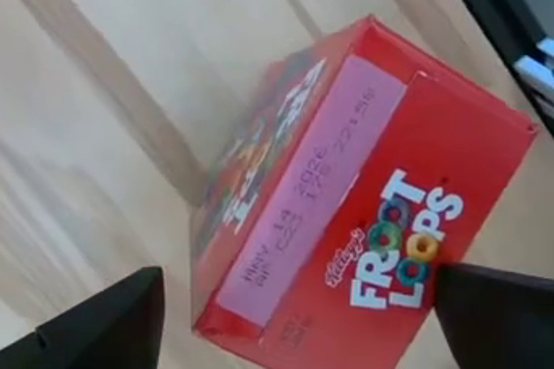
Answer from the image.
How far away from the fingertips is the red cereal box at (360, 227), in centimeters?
Around 2 centimeters, I'd say.
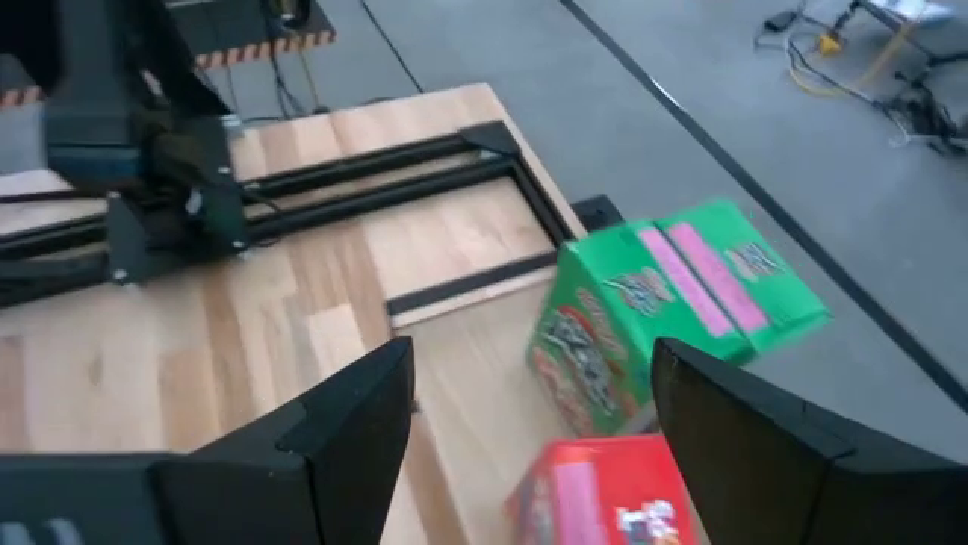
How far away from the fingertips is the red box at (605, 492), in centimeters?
Around 7 centimeters, I'd say.
